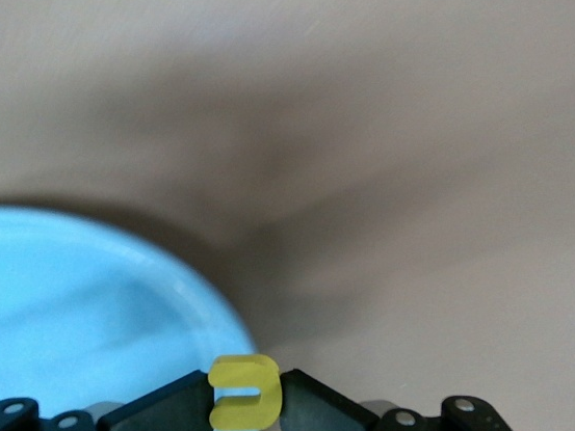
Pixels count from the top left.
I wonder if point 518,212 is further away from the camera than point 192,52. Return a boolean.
True

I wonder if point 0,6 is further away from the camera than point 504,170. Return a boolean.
False

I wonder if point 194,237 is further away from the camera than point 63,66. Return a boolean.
True

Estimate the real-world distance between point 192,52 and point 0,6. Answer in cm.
Approx. 6.4 cm.

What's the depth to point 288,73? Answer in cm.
Approx. 15.8 cm.

